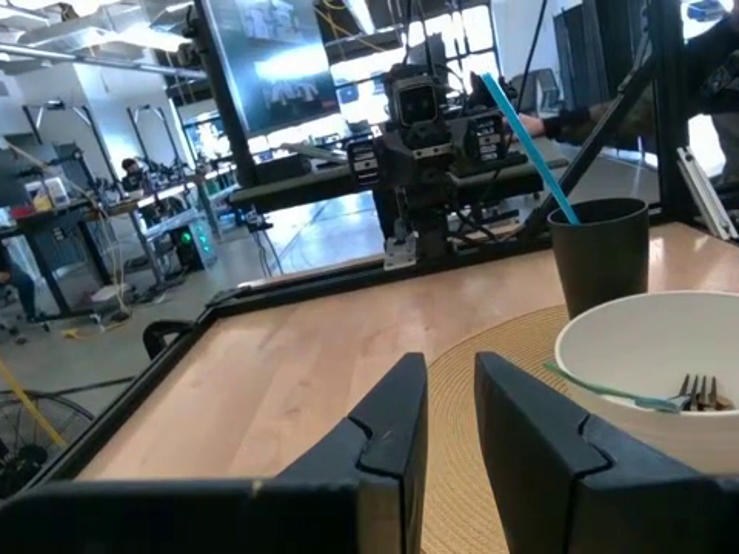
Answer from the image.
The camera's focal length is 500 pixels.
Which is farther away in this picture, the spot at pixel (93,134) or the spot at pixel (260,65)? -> the spot at pixel (93,134)
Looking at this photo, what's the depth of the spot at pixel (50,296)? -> ~452 cm
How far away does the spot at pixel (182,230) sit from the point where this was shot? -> ~501 cm
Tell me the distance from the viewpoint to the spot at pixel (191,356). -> ~69 cm
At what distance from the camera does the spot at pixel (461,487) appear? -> ~33 cm
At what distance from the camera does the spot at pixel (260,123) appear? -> ~123 cm
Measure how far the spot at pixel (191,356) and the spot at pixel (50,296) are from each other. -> ~461 cm
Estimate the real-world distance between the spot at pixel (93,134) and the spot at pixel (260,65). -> ~451 cm
